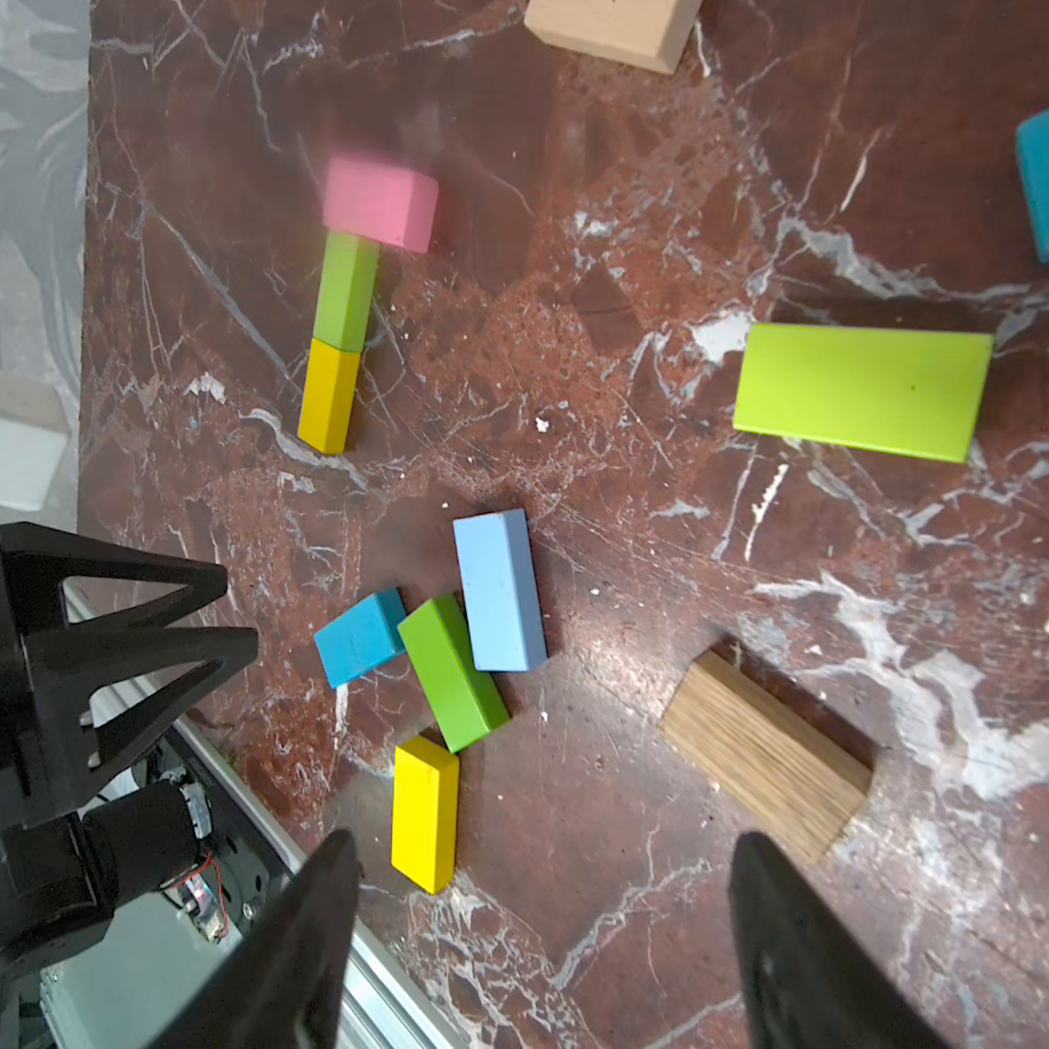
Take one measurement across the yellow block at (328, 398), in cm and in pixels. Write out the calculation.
Physical span ~ 5.0 cm
Edges: (320, 451), (336, 348)
Span in the image = sqrt((336 - 320)**2 + (451 - 348)**2) = 104 px
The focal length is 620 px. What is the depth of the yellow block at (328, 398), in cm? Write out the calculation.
Distance = focal length * physical span / span in the image = 620 * 5.0 / 104 = 29.8 cm
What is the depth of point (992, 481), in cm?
16.4
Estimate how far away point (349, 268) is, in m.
0.291
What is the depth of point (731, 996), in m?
0.221
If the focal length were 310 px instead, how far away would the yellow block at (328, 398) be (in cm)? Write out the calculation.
Distance = focal length * physical span / span in the image = 310 * 5.0 / 104 = 14.9 cm
